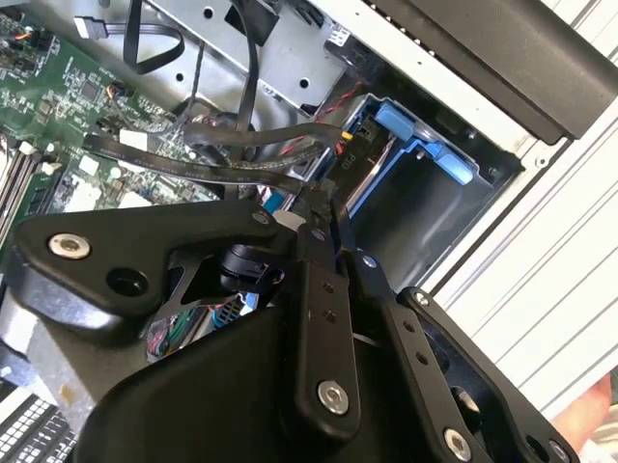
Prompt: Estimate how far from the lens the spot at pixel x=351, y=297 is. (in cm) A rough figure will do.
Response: 11 cm

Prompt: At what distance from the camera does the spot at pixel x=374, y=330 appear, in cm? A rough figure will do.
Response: 10 cm

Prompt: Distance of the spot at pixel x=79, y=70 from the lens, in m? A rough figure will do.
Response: 0.28 m

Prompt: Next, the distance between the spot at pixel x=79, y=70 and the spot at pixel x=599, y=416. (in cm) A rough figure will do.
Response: 63 cm

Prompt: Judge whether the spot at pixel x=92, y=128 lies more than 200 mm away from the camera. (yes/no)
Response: yes

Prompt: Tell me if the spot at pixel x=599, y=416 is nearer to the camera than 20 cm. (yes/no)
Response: no

